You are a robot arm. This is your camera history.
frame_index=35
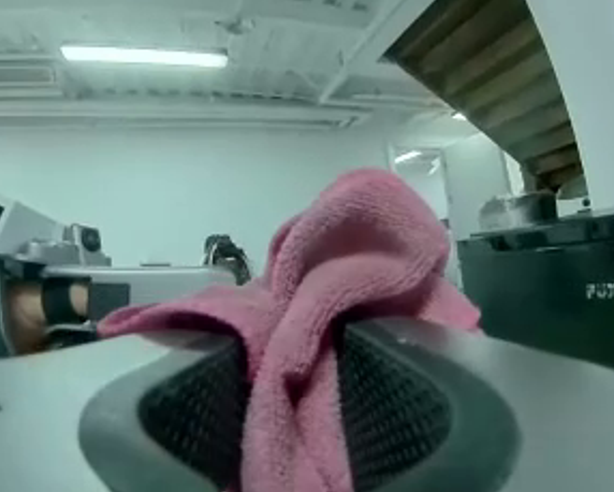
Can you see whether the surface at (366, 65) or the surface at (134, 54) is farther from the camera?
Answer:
The surface at (366, 65).
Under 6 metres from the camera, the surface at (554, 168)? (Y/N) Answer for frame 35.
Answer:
Y.
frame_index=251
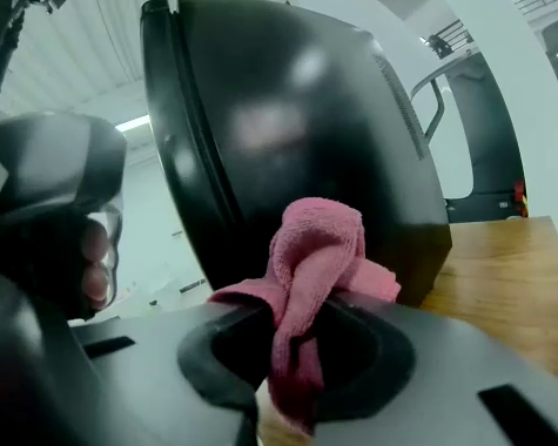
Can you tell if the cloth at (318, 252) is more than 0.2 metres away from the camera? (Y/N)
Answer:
N.
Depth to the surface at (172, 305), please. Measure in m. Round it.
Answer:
2.6 metres.
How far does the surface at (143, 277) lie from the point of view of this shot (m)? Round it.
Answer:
2.9 metres.
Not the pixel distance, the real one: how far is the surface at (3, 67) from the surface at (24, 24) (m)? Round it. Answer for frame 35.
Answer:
0.6 metres.
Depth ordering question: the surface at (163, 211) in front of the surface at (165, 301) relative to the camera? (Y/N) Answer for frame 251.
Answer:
N.
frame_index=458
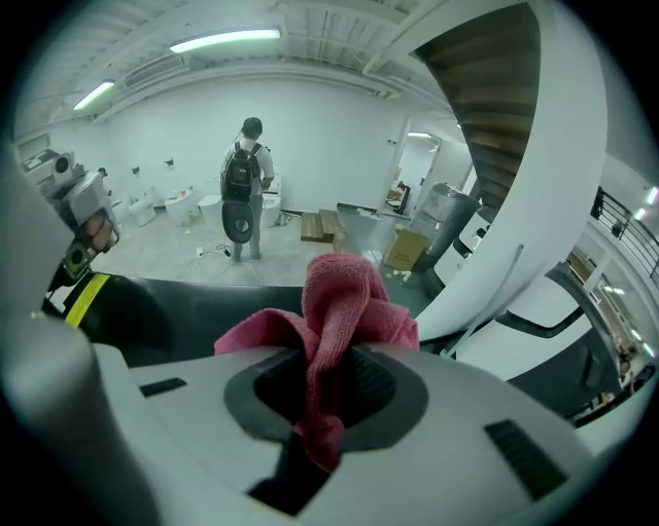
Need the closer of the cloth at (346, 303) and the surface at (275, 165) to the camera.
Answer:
The cloth at (346, 303).
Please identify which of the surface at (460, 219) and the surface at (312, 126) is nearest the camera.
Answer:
The surface at (460, 219).
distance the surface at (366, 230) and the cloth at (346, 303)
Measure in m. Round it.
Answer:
2.7 metres.
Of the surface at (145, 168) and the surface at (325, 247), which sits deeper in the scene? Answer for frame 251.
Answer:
The surface at (145, 168).
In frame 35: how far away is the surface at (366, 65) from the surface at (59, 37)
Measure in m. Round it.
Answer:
2.5 metres.
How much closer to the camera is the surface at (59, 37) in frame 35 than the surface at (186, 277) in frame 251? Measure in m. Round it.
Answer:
1.4 metres.
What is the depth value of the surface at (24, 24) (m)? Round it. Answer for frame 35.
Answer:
1.5 metres.
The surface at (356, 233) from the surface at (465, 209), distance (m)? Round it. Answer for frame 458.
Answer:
1.6 metres.
